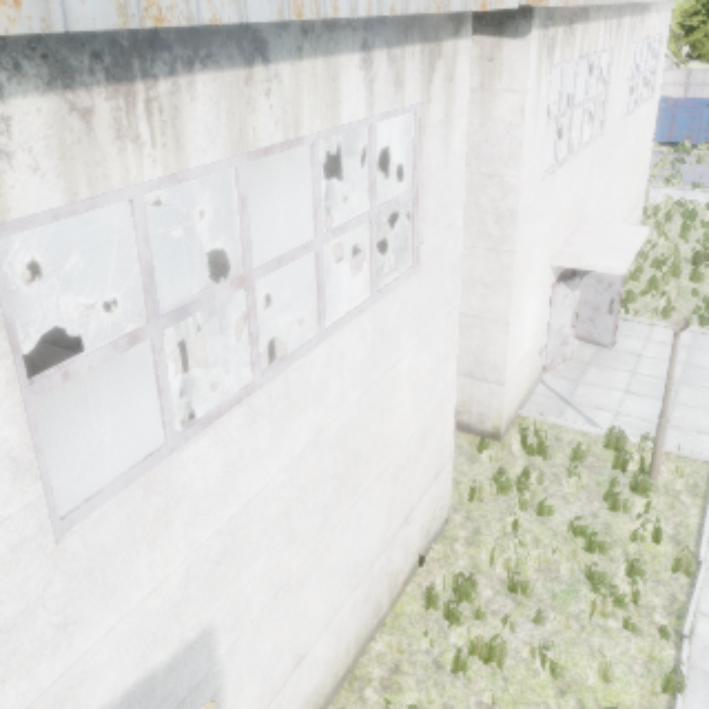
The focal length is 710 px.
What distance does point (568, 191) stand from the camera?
15.2 m

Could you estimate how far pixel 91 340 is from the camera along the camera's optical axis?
1486cm

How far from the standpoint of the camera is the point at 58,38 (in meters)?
3.75

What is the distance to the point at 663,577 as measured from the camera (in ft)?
36.1

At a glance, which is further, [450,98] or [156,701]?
[450,98]

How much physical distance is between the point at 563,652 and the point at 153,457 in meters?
6.61

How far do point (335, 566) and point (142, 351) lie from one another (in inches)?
293

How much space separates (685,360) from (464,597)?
9800 mm

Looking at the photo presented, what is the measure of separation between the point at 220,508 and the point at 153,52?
3.66 m

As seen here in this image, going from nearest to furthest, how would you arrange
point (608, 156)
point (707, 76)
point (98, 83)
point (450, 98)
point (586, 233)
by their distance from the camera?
point (98, 83)
point (450, 98)
point (586, 233)
point (608, 156)
point (707, 76)

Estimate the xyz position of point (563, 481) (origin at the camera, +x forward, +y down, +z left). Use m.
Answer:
(12.74, 2.20, -3.70)

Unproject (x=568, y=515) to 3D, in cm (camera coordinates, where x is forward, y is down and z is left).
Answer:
(1227, 268, -362)

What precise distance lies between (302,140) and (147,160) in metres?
1.92

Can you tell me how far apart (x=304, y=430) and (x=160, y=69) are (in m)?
3.80

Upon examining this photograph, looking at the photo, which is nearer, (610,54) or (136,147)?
(136,147)

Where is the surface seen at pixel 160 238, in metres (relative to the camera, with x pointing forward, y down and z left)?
(12.65, -2.13, 3.50)

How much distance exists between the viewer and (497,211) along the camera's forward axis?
12.3 m

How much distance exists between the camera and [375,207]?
7574 millimetres

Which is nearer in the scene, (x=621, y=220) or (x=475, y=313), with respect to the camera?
(x=475, y=313)

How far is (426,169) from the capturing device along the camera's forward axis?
8390mm

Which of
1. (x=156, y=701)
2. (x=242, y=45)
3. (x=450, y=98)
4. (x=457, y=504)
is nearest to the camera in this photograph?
(x=242, y=45)

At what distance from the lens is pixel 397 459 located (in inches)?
374

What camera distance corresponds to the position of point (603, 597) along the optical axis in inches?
413
